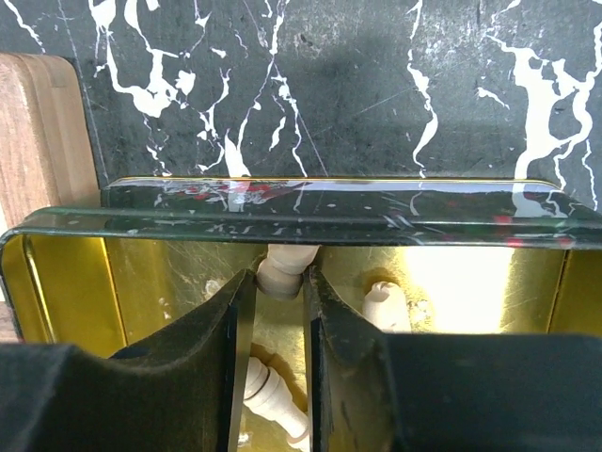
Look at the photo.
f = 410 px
How much more distant than point [443, 194] is point [187, 133]?
0.023 m
How much more distant than point [340, 225] is point [414, 287]?
(1) 0.073 m (2) 0.051 m (3) 0.104 m (4) 0.149 m
(2)
How much more distant than point [571, 202] is point [456, 302]?
(1) 0.067 m (2) 0.033 m (3) 0.016 m (4) 0.008 m
(2)
Let me know the depth of point [132, 293].
(1) 0.165 m (2) 0.075 m
(1)
